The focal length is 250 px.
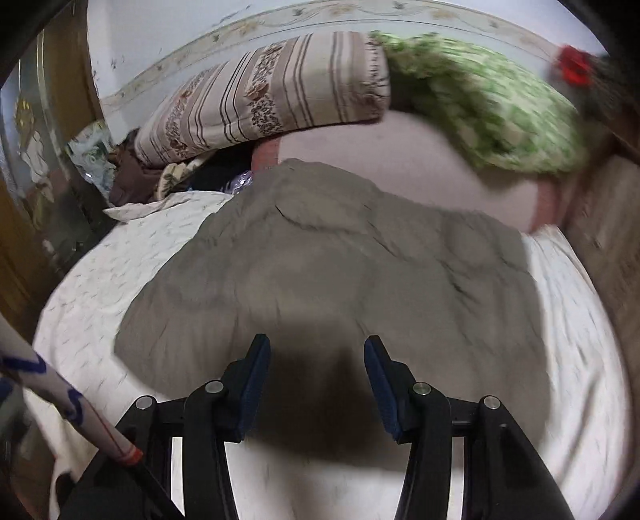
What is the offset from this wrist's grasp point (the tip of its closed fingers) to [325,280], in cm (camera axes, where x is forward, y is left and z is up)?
(5.4, -0.5, 3.3)

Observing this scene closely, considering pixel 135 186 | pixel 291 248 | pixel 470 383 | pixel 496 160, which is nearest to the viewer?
pixel 470 383

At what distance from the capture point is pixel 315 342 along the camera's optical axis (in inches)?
6.21

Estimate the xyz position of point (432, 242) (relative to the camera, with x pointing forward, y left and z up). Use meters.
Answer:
(0.227, -0.115, 0.034)

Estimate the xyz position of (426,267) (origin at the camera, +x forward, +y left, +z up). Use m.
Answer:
(0.205, -0.097, 0.007)

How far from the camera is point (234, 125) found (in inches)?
19.02

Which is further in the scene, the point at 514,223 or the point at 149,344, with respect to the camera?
the point at 514,223

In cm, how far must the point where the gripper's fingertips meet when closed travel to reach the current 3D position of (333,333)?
3.2

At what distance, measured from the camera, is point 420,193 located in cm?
45.7

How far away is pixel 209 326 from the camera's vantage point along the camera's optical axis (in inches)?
7.60

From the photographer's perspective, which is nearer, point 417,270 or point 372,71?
point 417,270

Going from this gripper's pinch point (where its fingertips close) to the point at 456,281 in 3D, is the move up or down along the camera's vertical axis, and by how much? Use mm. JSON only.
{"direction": "up", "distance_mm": 31}

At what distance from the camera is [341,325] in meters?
0.16

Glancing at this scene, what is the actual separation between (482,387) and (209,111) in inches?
27.80

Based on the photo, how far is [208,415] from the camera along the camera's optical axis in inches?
2.37

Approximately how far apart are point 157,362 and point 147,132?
28.25 inches

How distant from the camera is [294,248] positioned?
0.20 metres

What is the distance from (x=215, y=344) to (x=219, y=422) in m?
0.13

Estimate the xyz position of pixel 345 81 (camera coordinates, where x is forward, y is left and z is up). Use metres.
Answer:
(0.369, -0.054, 0.381)

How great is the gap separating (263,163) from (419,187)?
14.19 inches

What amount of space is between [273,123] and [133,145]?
1.817 feet

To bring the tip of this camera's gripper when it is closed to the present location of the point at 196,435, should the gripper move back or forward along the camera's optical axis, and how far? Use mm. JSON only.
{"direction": "back", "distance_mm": 77}

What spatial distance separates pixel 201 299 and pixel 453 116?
539 mm

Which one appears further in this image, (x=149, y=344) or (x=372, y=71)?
(x=372, y=71)

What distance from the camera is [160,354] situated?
7.64 inches

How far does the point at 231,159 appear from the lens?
0.62 metres

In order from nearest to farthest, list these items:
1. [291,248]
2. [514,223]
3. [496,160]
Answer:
[291,248] < [496,160] < [514,223]
